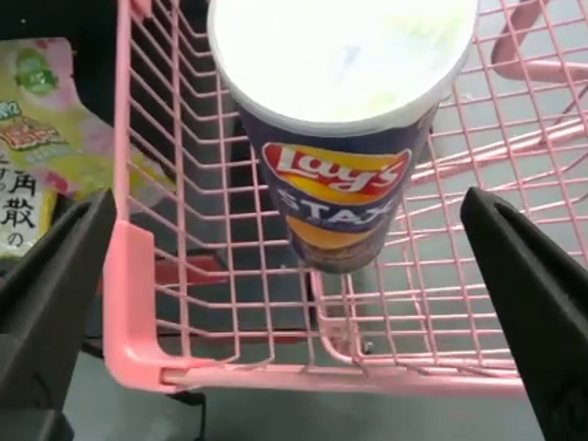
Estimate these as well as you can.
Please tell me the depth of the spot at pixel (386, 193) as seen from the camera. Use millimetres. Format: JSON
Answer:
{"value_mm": 171}
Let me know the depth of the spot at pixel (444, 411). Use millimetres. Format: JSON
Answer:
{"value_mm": 812}
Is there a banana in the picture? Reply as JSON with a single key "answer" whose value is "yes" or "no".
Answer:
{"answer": "no"}
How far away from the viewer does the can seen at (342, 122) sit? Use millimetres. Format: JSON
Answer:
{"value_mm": 113}
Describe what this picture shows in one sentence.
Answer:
A Lay's Stax canister sits on a pink wire rack between two dark gripper fingers, with colourful snack packets off to the left.
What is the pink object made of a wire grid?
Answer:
It is a wire basket or rack.
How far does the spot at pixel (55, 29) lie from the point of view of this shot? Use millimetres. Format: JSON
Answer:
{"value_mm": 519}
